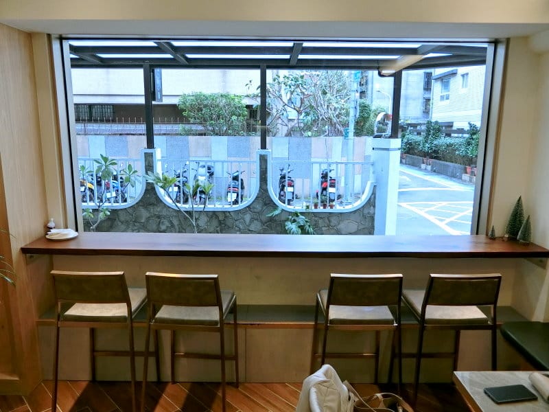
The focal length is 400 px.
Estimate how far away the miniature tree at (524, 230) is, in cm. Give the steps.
Edge pixels: (528, 215), (526, 243)
Real size: about 18.6 cm
Size in the image = sqrt((528 - 526)^2 + (243 - 215)^2) = 28 px
Depth = focal length * real size / size in the image = 400 * 18.6 / 28 = 265.7 cm
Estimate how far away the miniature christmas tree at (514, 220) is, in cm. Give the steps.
Edge pixels: (522, 198), (507, 237)
Real size: about 28.4 cm
Size in the image = sqrt((522 - 507)^2 + (237 - 198)^2) = 42 px
Depth = focal length * real size / size in the image = 400 * 28.4 / 42 = 270.5 cm
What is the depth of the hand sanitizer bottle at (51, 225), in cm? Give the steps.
Edge pixels: (50, 218), (50, 232)
Real size: about 9.6 cm
Size in the image = 232 - 218 = 14 px
Depth = focal length * real size / size in the image = 400 * 9.6 / 14 = 274.3 cm
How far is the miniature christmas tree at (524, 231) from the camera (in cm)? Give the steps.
Edge pixels: (528, 215), (525, 243)
Real size: about 18.6 cm
Size in the image = sqrt((528 - 525)^2 + (243 - 215)^2) = 28 px
Depth = focal length * real size / size in the image = 400 * 18.6 / 28 = 265.7 cm
